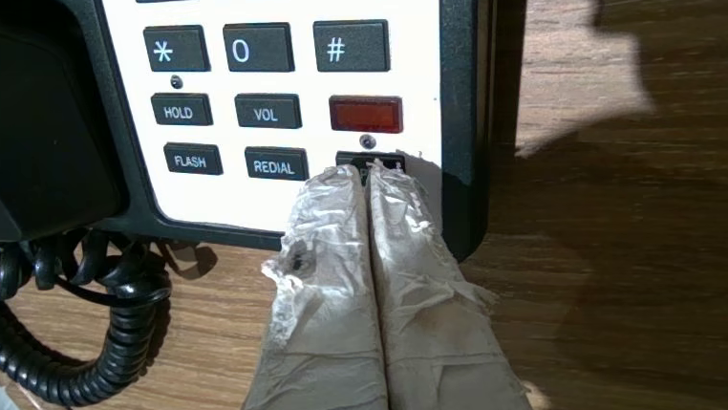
The depth at the keys at (259, 49) is 11.9cm.
The red button at (367, 114) sits 12.0cm from the camera.
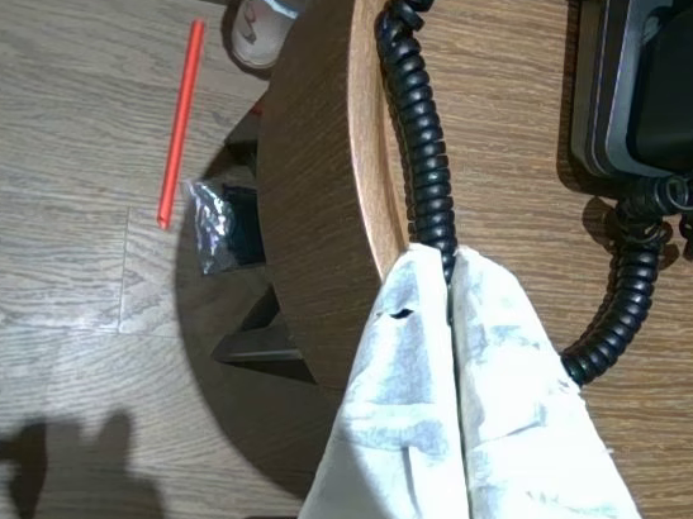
The depth at the red straw at (180, 122) is 92.7cm.
The surface at (589, 96) sits 33.0cm from the camera.
